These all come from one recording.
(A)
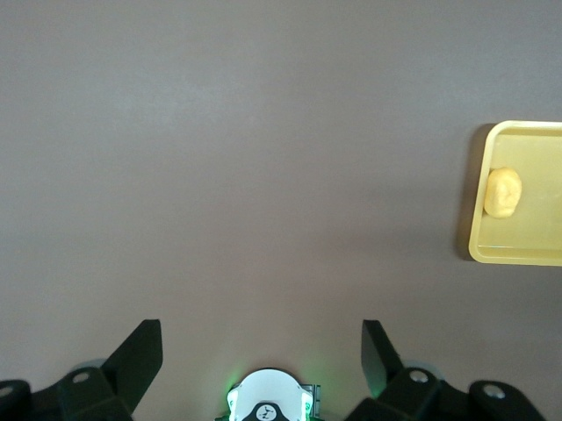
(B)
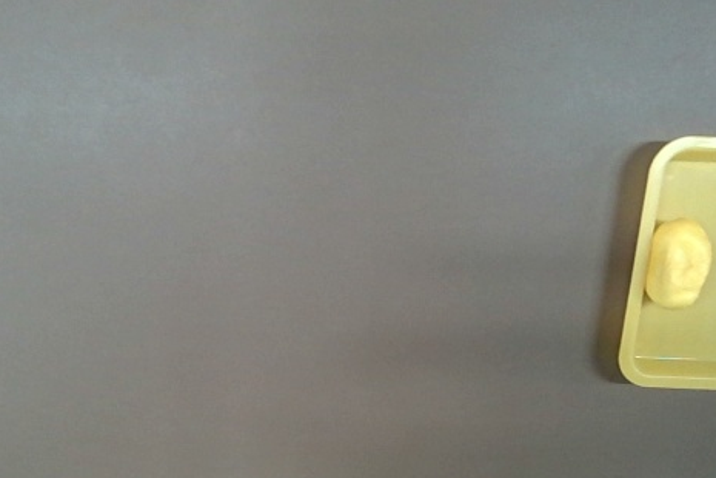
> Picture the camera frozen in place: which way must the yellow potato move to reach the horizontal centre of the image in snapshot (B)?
left
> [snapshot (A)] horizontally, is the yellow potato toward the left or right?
right
